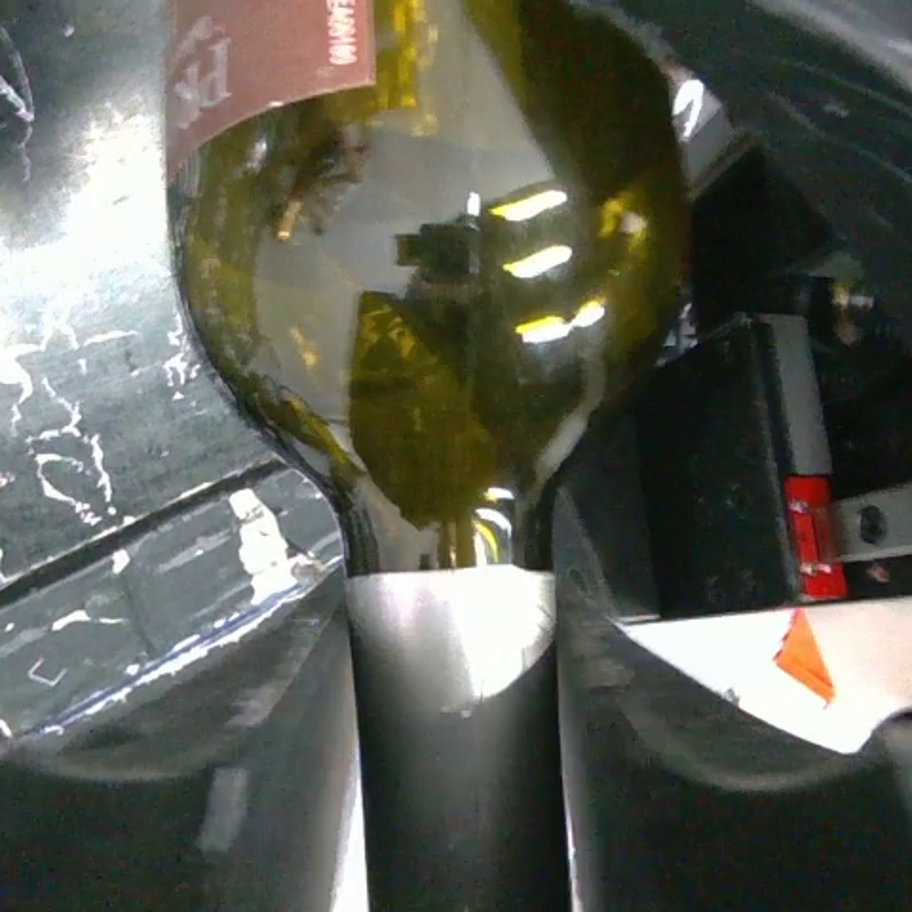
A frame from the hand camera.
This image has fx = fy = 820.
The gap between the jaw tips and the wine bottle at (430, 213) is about 7.0 cm.
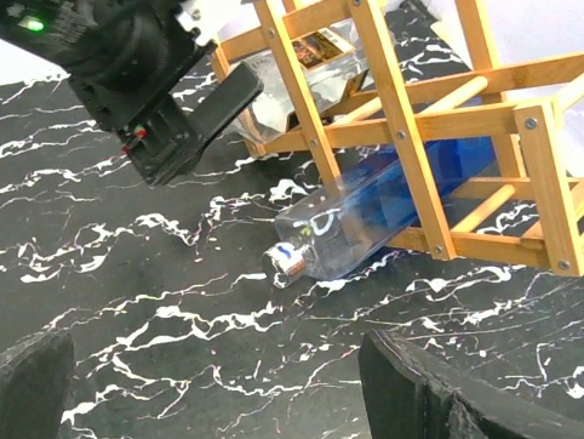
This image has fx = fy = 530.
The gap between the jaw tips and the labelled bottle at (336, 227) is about 31.1 cm.
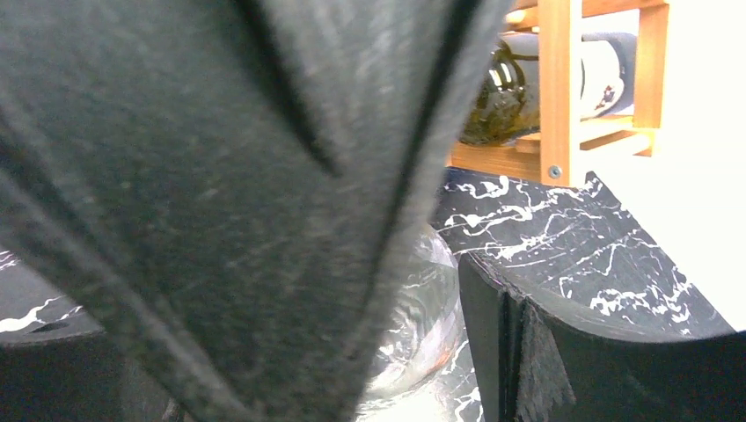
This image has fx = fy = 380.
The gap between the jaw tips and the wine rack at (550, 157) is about 14.7 cm.
